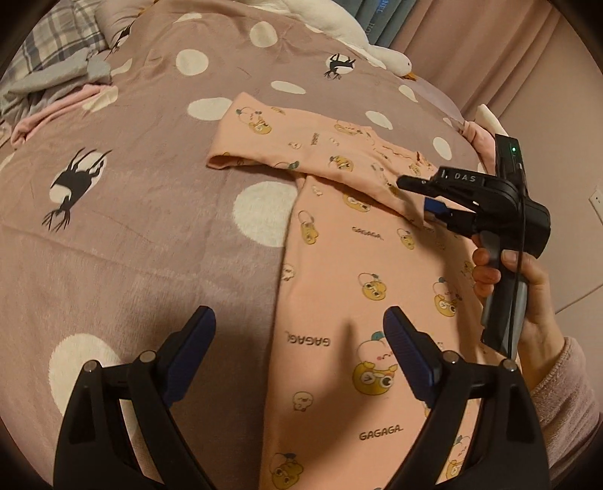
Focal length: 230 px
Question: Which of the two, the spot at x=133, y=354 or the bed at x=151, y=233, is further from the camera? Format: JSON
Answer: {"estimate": "bed at x=151, y=233"}

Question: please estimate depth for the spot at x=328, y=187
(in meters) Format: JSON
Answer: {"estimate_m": 0.22}

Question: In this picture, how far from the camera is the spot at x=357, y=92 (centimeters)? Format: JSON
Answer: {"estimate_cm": 42}

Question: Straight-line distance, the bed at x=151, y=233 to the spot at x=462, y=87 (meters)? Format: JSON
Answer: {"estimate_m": 1.64}

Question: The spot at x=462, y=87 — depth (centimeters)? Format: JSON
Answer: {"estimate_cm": 90}

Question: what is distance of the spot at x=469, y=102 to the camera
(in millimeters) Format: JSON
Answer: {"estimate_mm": 968}

